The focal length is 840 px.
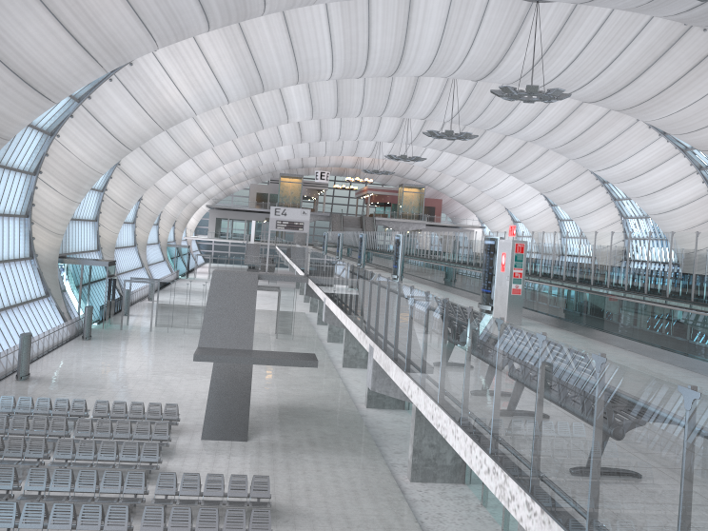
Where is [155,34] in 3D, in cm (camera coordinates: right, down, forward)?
(-692, -805, 2939)

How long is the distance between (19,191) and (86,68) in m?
15.4

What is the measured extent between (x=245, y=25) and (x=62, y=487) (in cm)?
2830

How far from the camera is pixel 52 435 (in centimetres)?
2459

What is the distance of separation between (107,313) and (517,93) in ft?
90.7

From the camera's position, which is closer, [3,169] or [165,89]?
[3,169]

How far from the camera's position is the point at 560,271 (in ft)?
74.8

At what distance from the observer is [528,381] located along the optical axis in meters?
5.74

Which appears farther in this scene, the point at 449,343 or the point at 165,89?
the point at 165,89

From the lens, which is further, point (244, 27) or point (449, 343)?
point (244, 27)

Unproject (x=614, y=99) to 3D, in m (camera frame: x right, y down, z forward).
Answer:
(15.84, -10.10, 50.59)

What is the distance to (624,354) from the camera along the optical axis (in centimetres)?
1401

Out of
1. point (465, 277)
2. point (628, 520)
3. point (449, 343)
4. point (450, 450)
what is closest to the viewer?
point (628, 520)

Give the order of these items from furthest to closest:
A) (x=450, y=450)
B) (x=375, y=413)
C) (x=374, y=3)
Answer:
1. (x=374, y=3)
2. (x=375, y=413)
3. (x=450, y=450)

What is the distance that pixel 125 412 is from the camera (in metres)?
26.9

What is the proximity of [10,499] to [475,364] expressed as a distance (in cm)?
1618

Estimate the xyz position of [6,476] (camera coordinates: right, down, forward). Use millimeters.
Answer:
(-7875, 4768, 19550)

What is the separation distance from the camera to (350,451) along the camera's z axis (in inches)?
1035

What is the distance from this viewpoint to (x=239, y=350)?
25.9 m

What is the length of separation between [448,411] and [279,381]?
99.5 ft

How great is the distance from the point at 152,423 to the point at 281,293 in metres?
26.3

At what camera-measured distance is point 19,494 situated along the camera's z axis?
2023 centimetres

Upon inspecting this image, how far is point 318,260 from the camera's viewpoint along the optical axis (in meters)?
27.1
